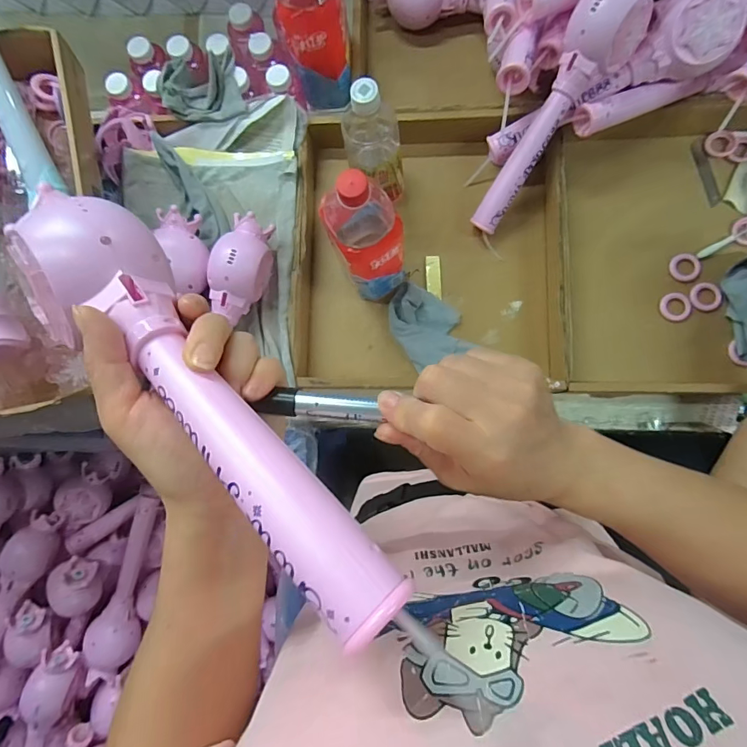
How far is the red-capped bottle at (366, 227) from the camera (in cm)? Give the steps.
Edge pixels: (337, 177), (397, 287)
True size ≈ 15.0 cm
Size in the image = √((397 - 337)² + (287 - 177)²) = 125 px
Focal length ≈ 430 px
Distance = focal length × true size / size in the image = 430 × 15.0 / 125 = 51.6 cm
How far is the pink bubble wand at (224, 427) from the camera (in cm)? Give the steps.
Edge pixels: (35, 196), (363, 645)
True size ≈ 26.4 cm
Size in the image = √((363 - 35)² + (645 - 196)²) = 556 px
Distance = focal length × true size / size in the image = 430 × 26.4 / 556 = 20.4 cm
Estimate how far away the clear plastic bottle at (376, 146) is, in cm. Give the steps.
Edge pixels: (373, 78), (385, 192)
True size ≈ 14.3 cm
Size in the image = √((385 - 373)² + (192 - 78)²) = 115 px
Distance = focal length × true size / size in the image = 430 × 14.3 / 115 = 53.5 cm
